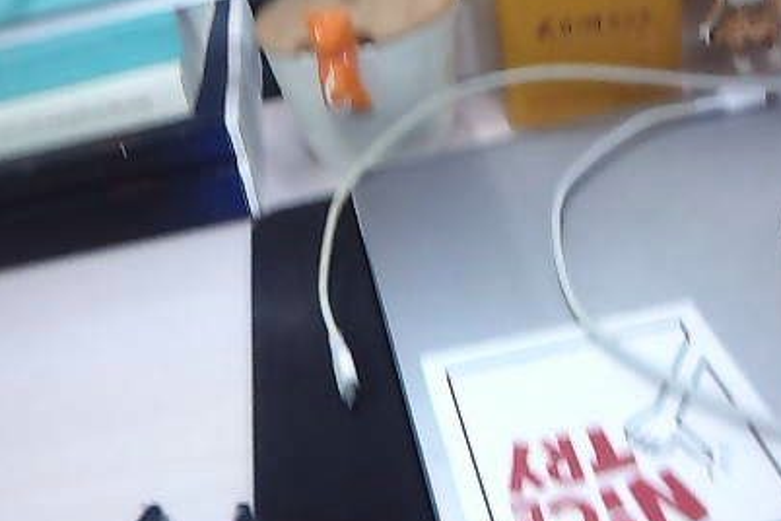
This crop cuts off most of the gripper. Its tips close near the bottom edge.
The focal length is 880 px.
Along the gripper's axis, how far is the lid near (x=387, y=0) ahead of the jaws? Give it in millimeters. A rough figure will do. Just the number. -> 359
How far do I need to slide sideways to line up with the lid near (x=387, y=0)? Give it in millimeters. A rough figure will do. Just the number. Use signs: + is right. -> 51
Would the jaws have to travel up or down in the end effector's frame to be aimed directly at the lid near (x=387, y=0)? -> down
